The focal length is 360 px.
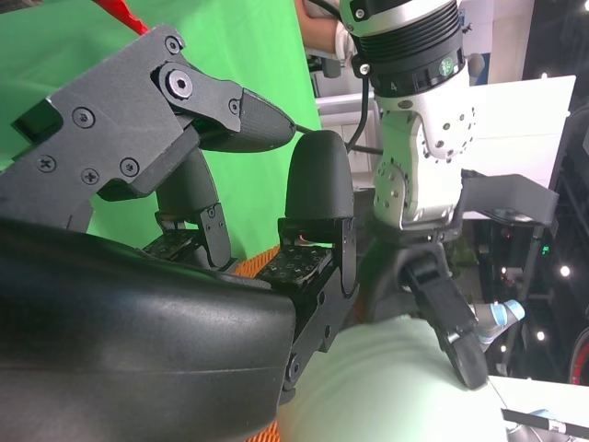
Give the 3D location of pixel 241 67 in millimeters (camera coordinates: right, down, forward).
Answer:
(-80, -208, 486)

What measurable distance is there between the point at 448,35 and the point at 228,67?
0.986ft

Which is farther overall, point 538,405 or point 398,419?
point 538,405

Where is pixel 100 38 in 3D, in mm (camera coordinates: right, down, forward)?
(-160, -146, 284)

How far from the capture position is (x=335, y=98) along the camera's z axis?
2014 mm

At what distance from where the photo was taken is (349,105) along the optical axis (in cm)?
198.3

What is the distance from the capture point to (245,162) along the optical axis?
0.49 meters

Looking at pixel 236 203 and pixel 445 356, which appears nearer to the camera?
pixel 445 356

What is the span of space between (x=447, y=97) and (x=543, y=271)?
5013 millimetres

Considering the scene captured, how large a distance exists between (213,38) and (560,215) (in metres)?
4.70

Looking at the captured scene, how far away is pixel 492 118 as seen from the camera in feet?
6.66

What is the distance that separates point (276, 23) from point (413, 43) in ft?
1.49

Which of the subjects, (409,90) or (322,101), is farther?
(322,101)

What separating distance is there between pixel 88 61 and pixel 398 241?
281mm

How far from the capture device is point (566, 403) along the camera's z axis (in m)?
1.56

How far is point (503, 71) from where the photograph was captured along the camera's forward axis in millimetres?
4037

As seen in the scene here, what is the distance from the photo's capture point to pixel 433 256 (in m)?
0.29

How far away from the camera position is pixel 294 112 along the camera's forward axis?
670 mm

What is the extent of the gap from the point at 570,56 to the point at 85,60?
475.4 cm

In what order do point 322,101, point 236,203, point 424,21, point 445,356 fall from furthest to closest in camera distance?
point 322,101
point 236,203
point 445,356
point 424,21

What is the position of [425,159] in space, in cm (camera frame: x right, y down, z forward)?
(9.5, -4.6, 26.9)

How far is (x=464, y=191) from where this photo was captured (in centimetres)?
29.9

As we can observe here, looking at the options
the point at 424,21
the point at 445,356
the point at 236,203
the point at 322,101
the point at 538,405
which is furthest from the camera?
the point at 322,101
